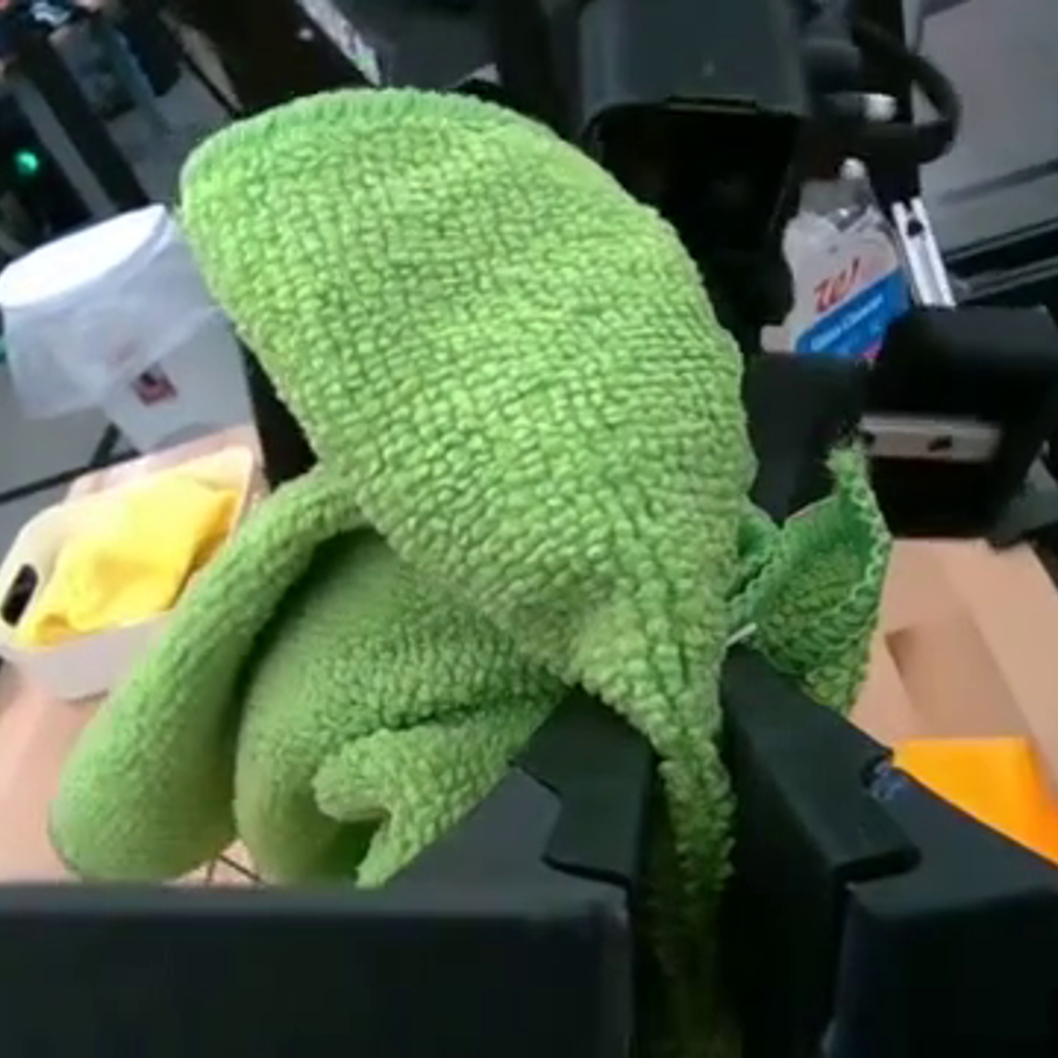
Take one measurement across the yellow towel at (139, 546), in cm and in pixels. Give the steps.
Real size: about 13.7 cm
Opposite edges: (66, 639), (192, 480)
Size in pixels = sqrt((192 - 66)^2 + (639 - 480)^2) = 203 px
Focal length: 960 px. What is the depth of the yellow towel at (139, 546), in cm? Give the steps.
Distance = focal length * real size / size in pixels = 960 * 13.7 / 203 = 64.8 cm
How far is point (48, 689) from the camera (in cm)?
66.3
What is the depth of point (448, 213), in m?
0.10
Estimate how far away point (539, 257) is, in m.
0.10
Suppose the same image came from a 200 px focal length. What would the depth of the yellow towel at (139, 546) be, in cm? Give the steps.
Distance = focal length * real size / size in pixels = 200 * 13.7 / 203 = 13.5 cm
